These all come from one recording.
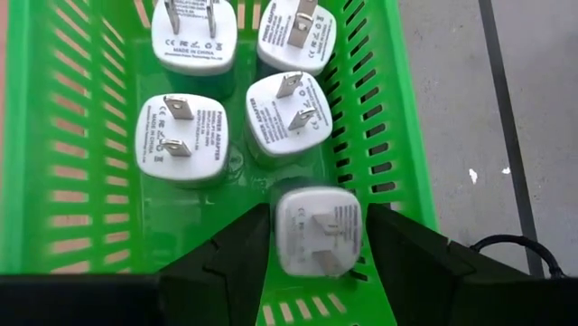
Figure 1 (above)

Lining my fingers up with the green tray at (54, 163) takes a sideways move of 7.5 cm to the left.
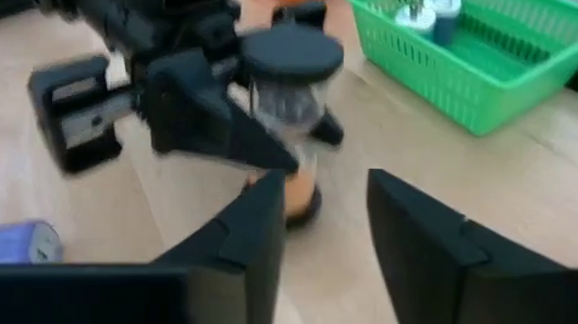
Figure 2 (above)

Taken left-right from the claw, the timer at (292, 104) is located 0.8 cm to the left.
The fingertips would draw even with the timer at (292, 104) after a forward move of 7.3 cm.
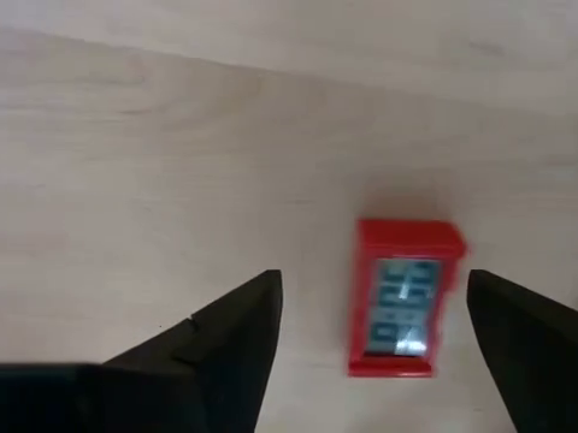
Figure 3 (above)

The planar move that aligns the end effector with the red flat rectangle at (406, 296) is 1.4 cm to the right and 1.7 cm down.
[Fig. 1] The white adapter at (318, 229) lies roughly 1.7 cm from the fingertips.
